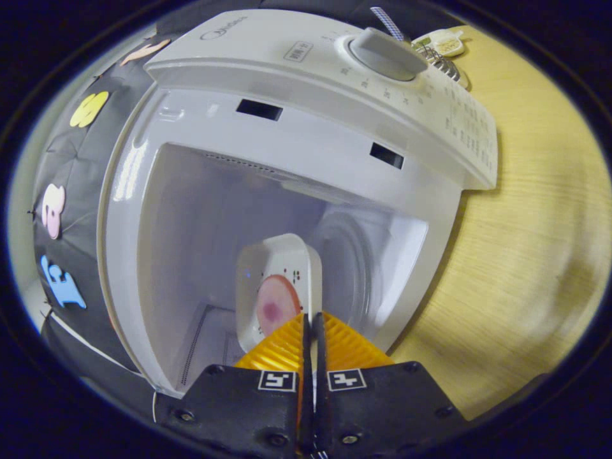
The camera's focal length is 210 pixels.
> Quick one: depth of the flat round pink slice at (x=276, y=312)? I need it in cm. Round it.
18 centimetres
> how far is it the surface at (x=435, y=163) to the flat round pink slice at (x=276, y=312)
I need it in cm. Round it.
20 centimetres
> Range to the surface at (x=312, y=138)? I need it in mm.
97 millimetres
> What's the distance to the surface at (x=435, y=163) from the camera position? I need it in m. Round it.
0.10 metres
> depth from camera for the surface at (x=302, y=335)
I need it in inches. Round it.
4 inches
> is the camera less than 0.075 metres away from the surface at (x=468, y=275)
No
